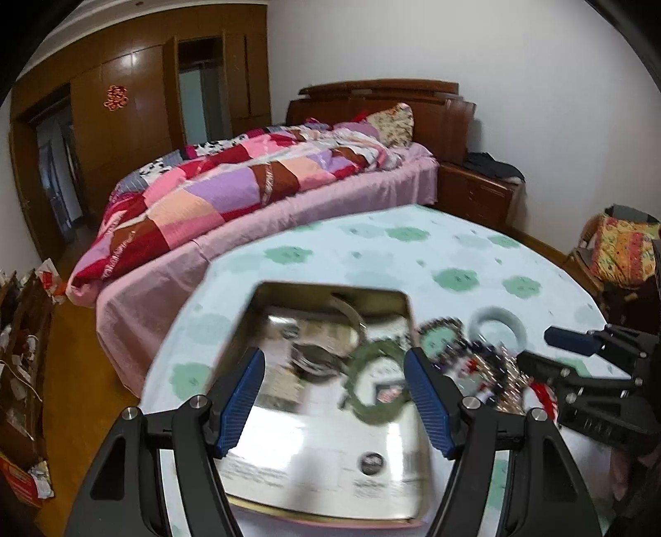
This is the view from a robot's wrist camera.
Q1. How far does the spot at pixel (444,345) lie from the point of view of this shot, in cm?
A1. 23

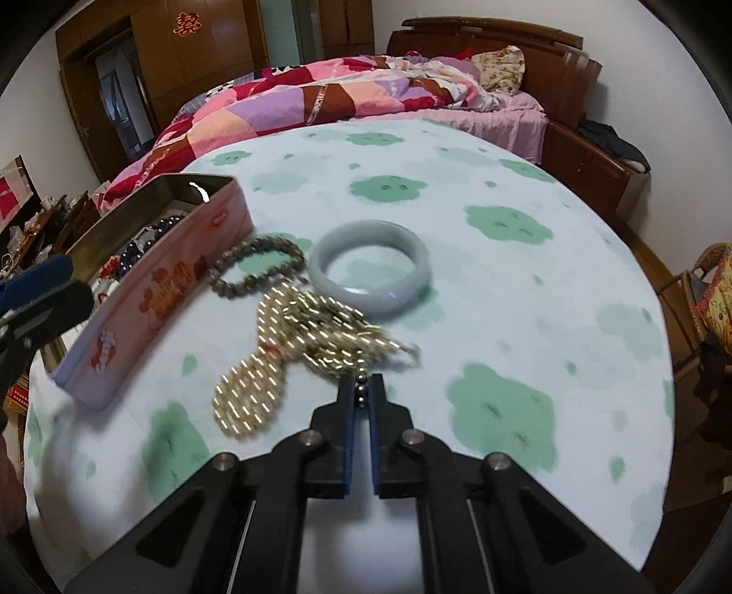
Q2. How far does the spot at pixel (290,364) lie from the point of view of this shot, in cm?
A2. 14

